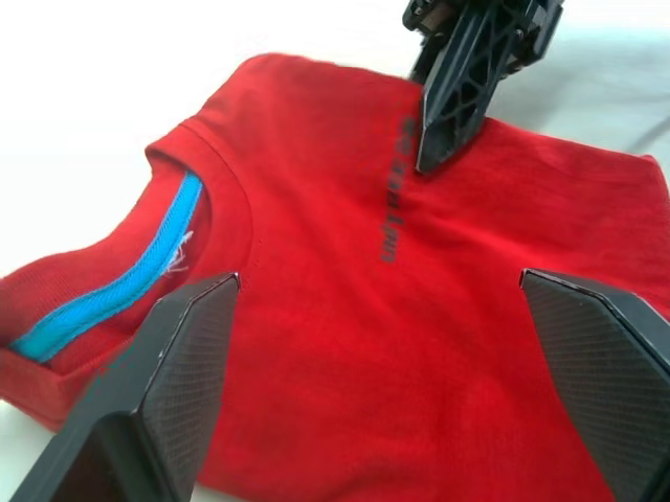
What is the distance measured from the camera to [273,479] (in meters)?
0.127

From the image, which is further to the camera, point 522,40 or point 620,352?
point 522,40

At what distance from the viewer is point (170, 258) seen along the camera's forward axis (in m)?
0.177

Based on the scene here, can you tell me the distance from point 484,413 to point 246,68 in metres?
0.199

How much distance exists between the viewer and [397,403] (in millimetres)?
137

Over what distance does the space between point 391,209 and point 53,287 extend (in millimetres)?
130

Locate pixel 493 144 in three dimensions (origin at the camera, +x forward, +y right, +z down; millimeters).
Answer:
(183, 71, -47)

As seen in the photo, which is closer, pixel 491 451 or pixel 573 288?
pixel 573 288

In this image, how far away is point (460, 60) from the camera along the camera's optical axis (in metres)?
0.172

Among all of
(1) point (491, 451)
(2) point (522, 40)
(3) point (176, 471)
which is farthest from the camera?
(2) point (522, 40)

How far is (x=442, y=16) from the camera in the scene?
18.6cm

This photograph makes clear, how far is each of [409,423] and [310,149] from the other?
0.122m

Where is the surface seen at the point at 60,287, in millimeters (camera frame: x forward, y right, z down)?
(143, -97, 13)

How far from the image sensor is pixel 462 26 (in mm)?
174

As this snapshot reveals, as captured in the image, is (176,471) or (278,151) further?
(278,151)

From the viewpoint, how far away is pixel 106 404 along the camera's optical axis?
55mm

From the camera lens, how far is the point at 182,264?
0.178m

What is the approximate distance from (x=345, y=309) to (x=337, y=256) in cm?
2.2

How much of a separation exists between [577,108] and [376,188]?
0.117m

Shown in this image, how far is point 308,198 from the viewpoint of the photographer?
0.579 ft

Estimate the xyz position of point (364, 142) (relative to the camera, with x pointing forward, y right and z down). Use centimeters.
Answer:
(19.4, 1.4, -5.0)

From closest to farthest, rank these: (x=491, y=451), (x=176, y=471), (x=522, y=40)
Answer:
(x=176, y=471), (x=491, y=451), (x=522, y=40)

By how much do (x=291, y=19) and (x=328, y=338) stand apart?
23.8 centimetres
